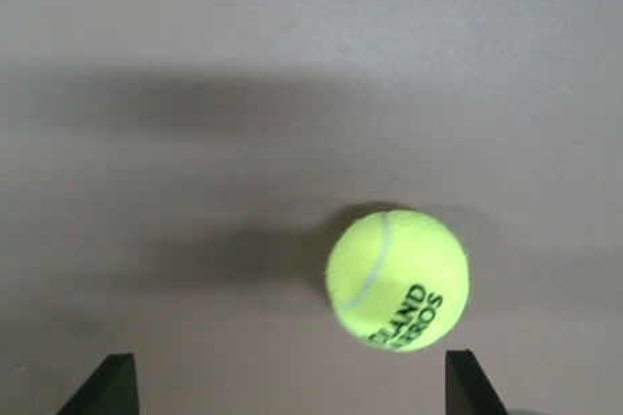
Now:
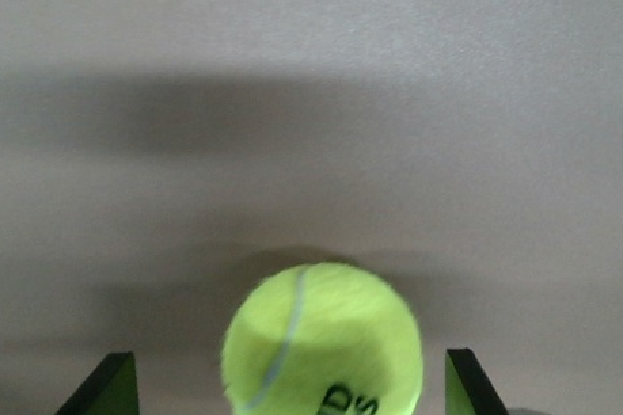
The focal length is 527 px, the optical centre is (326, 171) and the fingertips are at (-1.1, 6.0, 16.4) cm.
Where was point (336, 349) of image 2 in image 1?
[415, 263]
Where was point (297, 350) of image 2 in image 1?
[388, 264]
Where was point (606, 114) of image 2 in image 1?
[607, 104]
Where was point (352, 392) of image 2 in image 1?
[426, 290]
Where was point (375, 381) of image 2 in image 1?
[440, 285]
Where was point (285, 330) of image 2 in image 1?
[379, 251]
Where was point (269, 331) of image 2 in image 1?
[367, 253]
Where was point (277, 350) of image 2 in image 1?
[373, 265]
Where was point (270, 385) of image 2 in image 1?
[369, 288]
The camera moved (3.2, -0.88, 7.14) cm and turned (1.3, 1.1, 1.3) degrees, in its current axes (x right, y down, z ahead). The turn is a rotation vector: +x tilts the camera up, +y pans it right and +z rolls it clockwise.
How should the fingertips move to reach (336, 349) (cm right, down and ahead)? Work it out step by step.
Same point in image 1: (415, 263)
Lens distortion: small
Without the rotation = (415, 263) rotated by (-1.3, -1.1, -1.3) degrees = (407, 273)
Disparity in y = 273 − 349 = -76 px
Pixels from centre = 273 − 171 = 102 px
Depth = (focal length × move down − pixels from centre × move ahead) ÷ disparity = (527 × (-0.88) − 102 × 7.14) ÷ (-76) = (-463.76 − 728.28) ÷ (-76) = -1192.04 ÷ (-76) = 15.7 cm
Right of the camera = (x − centre x) × depth ÷ focal length = (336 − 326) × 15.7 ÷ 527 = 0.3 cm
Down from the camera = (y − centre y) × depth ÷ focal length = (349 − 171) × 15.7 ÷ 527 = 5.3 cm
From the fingertips = (right, down, depth) − fingertips = (0.3, 5.3, 15.7) − (-1.1, 6.0, 16.4) = (1.4, -0.7, -0.7) cm
Between the fingers? yes
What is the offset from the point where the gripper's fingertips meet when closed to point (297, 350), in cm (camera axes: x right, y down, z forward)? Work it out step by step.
Same point in image 1: (388, 264)
Lens distortion: small
Without the rotation = (388, 264) rotated by (-1.3, -1.1, -1.3) degrees = (380, 275)
Disparity in x = 380 − 297 = 83 px
Pixels from centre = 380 − 326 = 54 px
Depth = (focal length × move right − pixels from centre × move ahead) ÷ disparity = (527 × 3.2 − 54 × 7.14) ÷ 83 = (1686.4 − 385.56) ÷ 83 = 1300.84 ÷ 83 = 15.7 cm
Right of the camera = (x − centre x) × depth ÷ focal length = (297 − 326) × 15.7 ÷ 527 = -0.9 cm
Down from the camera = (y − centre y) × depth ÷ focal length = (350 − 171) × 15.7 ÷ 527 = 5.3 cm
From the fingertips = (right, down, depth) − fingertips = (-0.9, 5.3, 15.7) − (-1.1, 6.0, 16.4) = (0.2, -0.7, -0.7) cm
Between the fingers? yes
